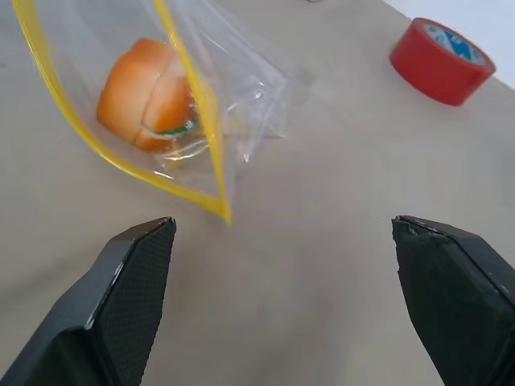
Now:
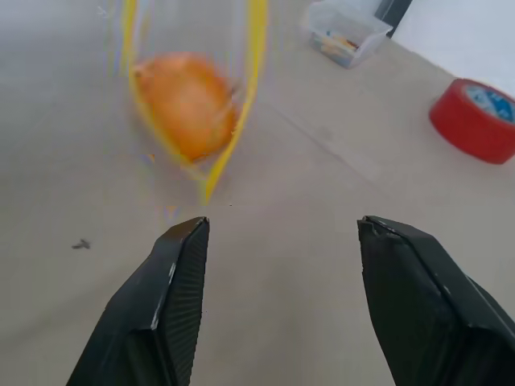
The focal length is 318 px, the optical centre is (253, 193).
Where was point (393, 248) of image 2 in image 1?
on the gripper
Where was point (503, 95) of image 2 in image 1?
[461, 37]
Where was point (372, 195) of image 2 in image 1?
[322, 113]
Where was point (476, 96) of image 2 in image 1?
[437, 38]
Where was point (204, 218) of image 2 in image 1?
on the gripper
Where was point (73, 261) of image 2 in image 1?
out of view
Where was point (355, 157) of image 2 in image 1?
[307, 80]
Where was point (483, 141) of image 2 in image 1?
[440, 80]
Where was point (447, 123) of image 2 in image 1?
[407, 62]
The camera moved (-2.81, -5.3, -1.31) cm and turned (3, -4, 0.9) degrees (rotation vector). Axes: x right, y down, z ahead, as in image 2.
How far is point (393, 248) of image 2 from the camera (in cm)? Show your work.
Match in image 1: it moves with the camera, so can't triangulate
Depth by eye ≈ 7.5 cm
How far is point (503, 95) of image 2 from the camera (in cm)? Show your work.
Match in image 1: (461, 37)
Lens distortion: small
Corrected for the turn = (461, 37) rotated by (-3, 4, -0.9) degrees = (486, 47)
Shift in y = 47 − 95 = -48 px
Pixels from centre = 47 − 193 = -146 px
Depth = (focal length × move down − pixels from centre × move ahead) ÷ shift = (318 × (-5.3) − (-146) × (-1.31)) ÷ (-48) = (-1685.4 − 191.26) ÷ (-48) = -1876.66 ÷ (-48) = 39.1 cm
